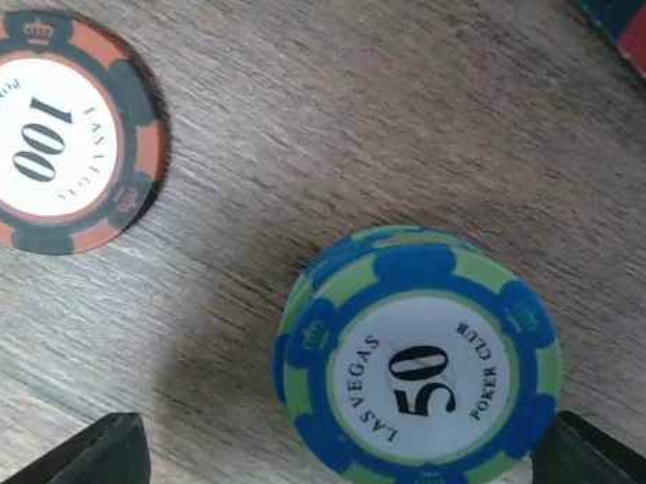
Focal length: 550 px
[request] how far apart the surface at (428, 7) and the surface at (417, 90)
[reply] 1.3 centimeters
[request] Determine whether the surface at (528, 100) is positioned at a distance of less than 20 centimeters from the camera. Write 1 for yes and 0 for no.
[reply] 1
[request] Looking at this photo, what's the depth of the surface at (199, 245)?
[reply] 9.7 centimeters
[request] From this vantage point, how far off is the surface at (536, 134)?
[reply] 9.0 centimeters
